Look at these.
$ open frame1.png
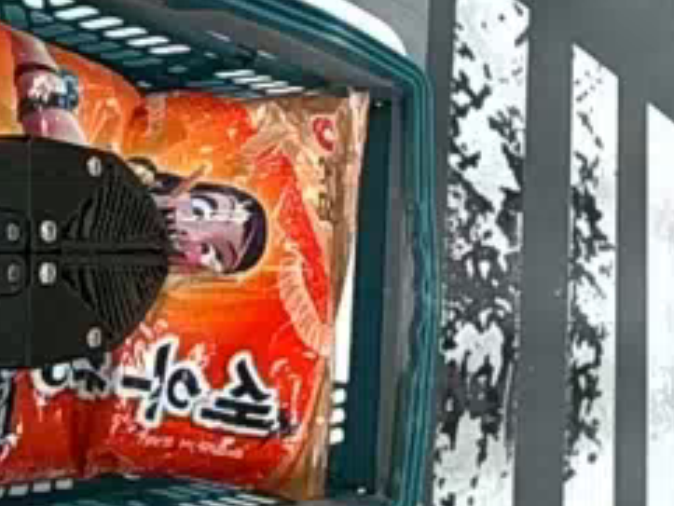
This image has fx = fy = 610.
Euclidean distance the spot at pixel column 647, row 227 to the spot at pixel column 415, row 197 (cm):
281
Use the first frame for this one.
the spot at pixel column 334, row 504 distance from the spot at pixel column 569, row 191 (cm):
220
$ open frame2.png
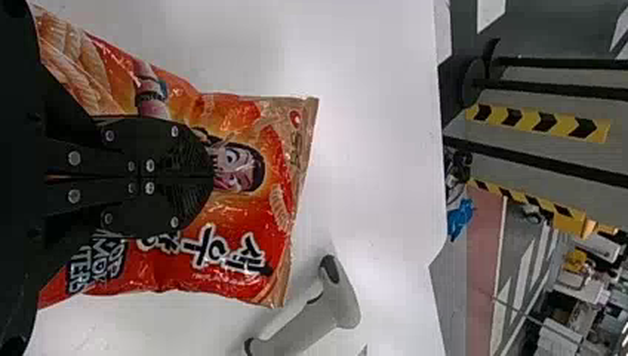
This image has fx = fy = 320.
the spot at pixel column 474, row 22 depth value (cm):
203
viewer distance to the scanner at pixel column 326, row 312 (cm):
40
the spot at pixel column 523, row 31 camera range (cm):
259
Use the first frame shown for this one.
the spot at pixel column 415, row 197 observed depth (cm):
27
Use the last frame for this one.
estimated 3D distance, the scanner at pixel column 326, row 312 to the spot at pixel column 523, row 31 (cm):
308
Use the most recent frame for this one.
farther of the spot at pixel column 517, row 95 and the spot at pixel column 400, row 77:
spot at pixel column 517, row 95
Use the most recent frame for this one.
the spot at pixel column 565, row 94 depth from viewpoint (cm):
179
